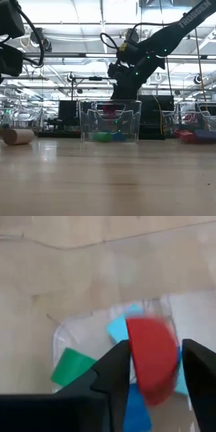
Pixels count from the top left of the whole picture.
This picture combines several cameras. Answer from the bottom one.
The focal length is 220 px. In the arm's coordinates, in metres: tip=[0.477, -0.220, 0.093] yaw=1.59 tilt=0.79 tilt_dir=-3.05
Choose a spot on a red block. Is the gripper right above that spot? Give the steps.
Red block: pixel (151, 357)
Spot straight below the gripper: (155, 350)
Error right in the picture: about -0.001 m
Error up in the picture: about -0.006 m
Picture right, in the arm's axes = (cos(yaw), sin(yaw)) = (cos(1.59), sin(1.59)) = (-0.019, 1.000)
Picture up, in the arm's axes = (-sin(yaw), cos(yaw)) = (-1.000, -0.019)
Move = error right * picture right + error up * picture up = -0.001 * (-0.019, 1.000) + (-0.006) * (-1.000, -0.019) = (0.006, -0.001) m
New position = tip + move = (0.477, -0.220) + (0.006, -0.001) = (0.483, -0.221) m
Distance to move = sqrt(0.006^2 + (-0.001)^2) = 0.006 m
Lined up (within 0.02 m)? 0.006 < 0.02, so yes
